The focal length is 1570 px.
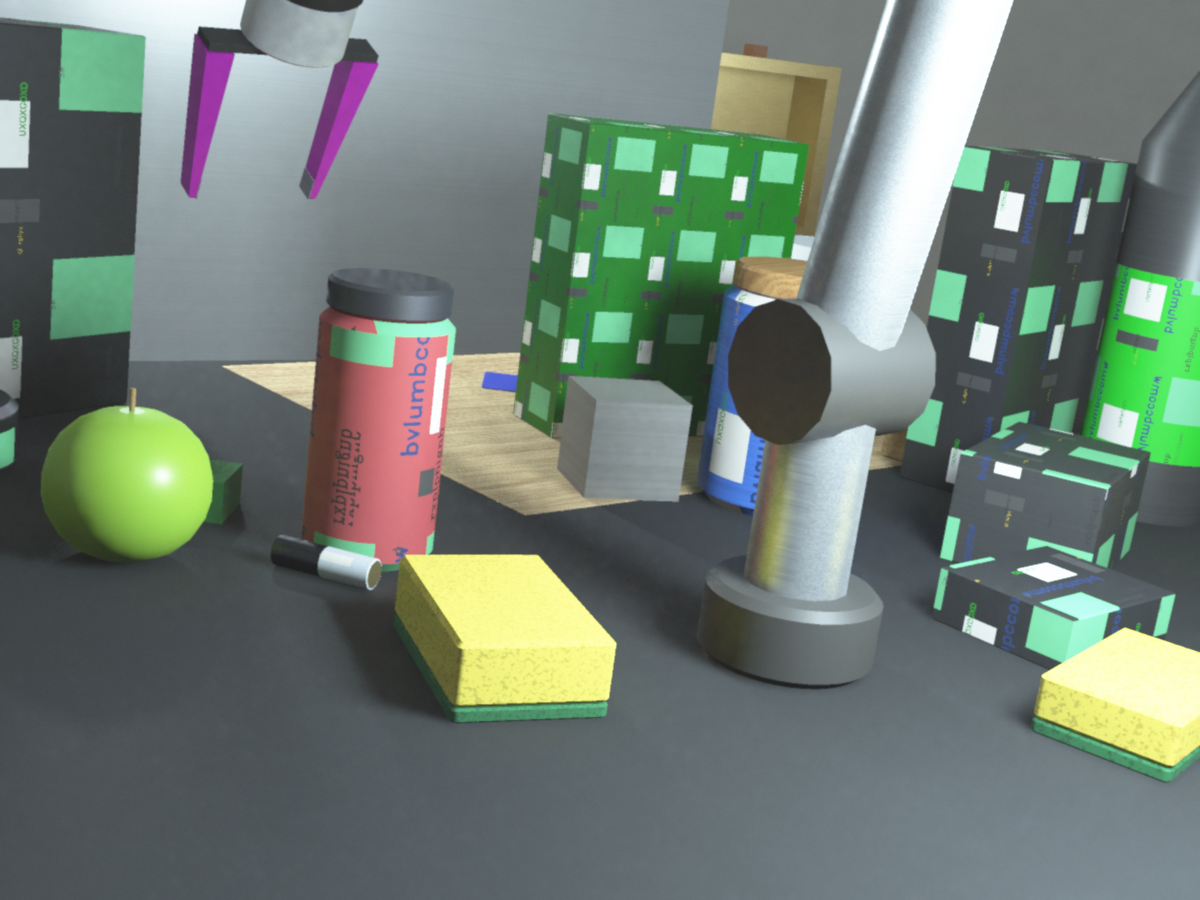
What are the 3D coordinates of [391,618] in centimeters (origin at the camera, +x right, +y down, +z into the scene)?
(-9.0, 7.3, 67.8)

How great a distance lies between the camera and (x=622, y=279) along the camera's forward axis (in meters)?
1.00

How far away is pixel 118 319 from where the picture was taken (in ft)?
3.08

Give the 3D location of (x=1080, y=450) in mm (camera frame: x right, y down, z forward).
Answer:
(273, 0, 890)

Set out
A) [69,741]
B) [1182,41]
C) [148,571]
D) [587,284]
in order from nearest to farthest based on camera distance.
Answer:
[69,741] < [148,571] < [587,284] < [1182,41]

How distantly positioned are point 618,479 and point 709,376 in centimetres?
18.6

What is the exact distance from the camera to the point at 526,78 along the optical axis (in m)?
1.51

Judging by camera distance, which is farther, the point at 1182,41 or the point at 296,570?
the point at 1182,41

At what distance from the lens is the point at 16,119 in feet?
2.78

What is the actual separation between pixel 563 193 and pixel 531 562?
379 mm

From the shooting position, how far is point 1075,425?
1.08m

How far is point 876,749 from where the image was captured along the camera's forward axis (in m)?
0.61

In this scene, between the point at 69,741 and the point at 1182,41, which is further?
the point at 1182,41

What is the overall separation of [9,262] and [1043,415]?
64.5cm

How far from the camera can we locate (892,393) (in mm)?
644

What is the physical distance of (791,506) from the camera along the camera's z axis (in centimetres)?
65.5

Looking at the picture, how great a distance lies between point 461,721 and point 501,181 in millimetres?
1009
